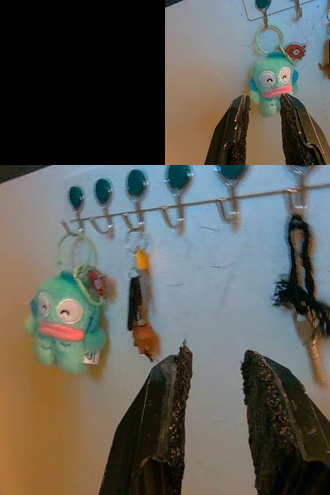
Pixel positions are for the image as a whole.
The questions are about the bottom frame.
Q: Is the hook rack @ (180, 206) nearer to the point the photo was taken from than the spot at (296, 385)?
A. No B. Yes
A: A
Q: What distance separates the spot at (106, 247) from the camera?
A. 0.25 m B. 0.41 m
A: A
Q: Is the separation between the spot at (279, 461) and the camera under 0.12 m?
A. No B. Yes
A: B
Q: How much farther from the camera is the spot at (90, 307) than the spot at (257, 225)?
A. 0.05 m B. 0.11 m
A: B
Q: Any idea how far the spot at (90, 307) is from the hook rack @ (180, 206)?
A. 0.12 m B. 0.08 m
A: A
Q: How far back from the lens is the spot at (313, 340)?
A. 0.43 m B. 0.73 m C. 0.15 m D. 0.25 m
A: C
